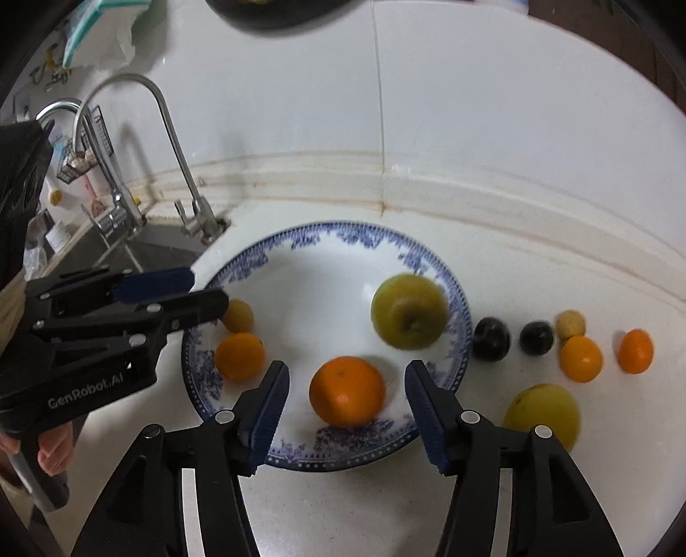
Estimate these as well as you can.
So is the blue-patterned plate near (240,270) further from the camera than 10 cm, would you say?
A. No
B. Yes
B
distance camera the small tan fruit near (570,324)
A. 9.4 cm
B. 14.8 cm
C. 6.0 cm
B
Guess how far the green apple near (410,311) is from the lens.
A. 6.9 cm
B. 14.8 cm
B
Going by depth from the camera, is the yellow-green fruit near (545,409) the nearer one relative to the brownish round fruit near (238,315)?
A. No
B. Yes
B
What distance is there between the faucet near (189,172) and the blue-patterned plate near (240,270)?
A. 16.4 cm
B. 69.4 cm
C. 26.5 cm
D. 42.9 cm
A
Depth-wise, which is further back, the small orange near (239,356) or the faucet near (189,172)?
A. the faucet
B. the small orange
A
